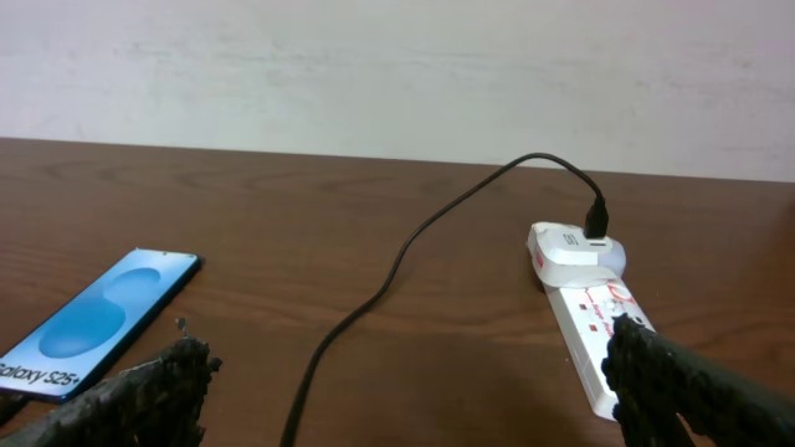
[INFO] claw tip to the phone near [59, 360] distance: 300 millimetres
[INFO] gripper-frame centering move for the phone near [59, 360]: left 233 millimetres and down 131 millimetres
